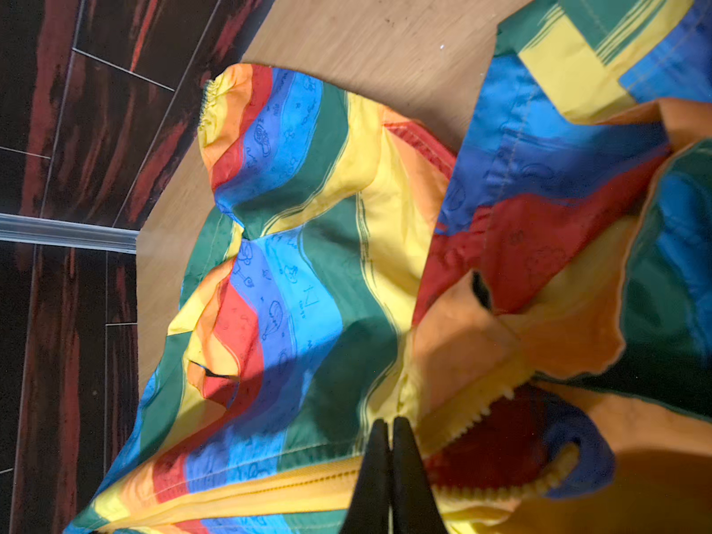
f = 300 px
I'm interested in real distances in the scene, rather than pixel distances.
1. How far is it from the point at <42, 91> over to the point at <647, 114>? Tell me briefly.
Around 66.7 centimetres.
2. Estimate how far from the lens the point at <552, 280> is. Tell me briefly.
Estimated at 11.6 centimetres.
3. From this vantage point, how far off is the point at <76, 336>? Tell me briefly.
Depth: 69.6 centimetres.
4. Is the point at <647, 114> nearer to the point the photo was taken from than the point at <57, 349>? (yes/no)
yes
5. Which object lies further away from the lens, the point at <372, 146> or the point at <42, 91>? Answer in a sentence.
The point at <42, 91> sits farther back.
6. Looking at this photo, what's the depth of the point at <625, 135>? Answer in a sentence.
It's roughly 11.9 centimetres from the lens.
